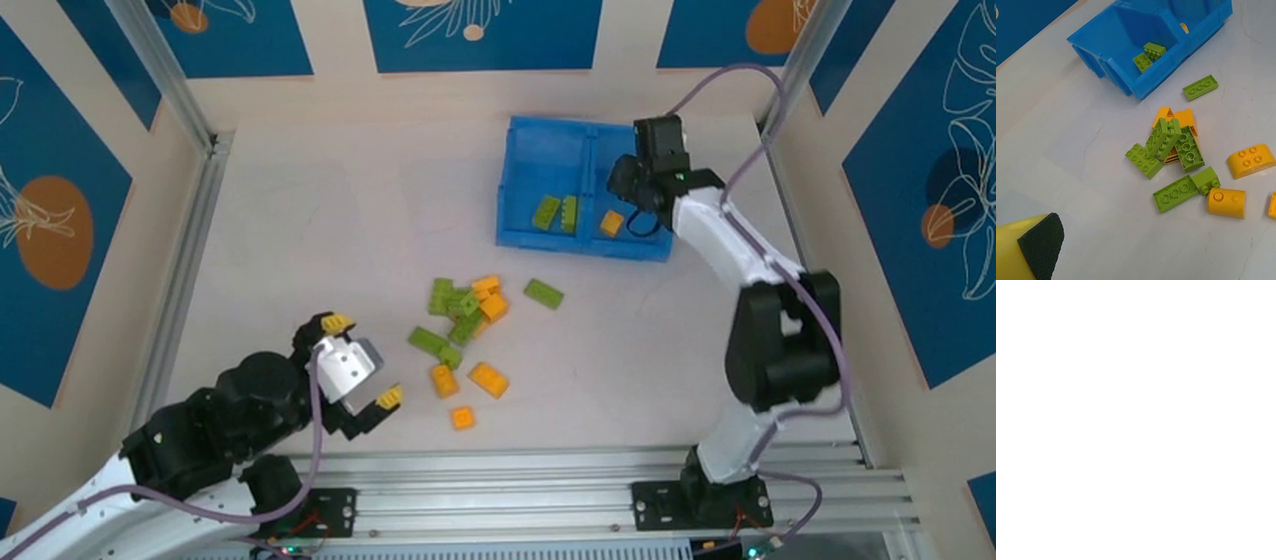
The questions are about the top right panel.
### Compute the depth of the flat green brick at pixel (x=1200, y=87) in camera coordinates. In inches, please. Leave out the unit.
17.3

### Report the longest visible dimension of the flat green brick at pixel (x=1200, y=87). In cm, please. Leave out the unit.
6.5

